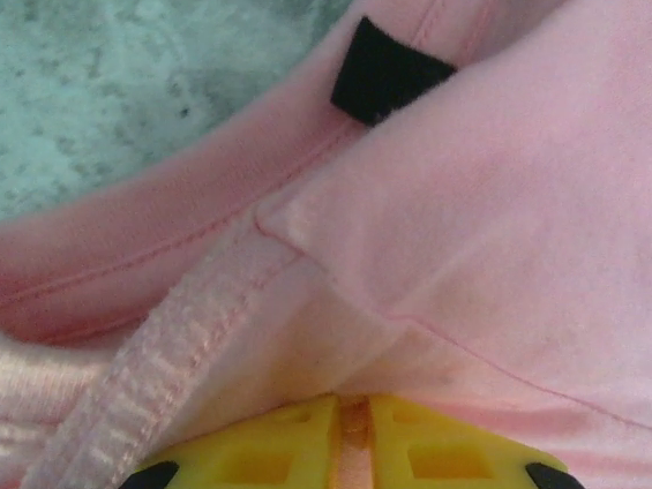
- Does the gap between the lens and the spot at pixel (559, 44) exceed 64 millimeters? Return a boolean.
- true
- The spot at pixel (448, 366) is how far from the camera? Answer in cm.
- 8.9 centimeters
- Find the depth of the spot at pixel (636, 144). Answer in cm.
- 9.1 centimeters
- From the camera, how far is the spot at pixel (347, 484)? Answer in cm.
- 8.5 centimeters
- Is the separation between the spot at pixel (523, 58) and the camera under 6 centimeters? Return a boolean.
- false
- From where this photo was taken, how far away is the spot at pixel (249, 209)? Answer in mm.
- 75 millimeters
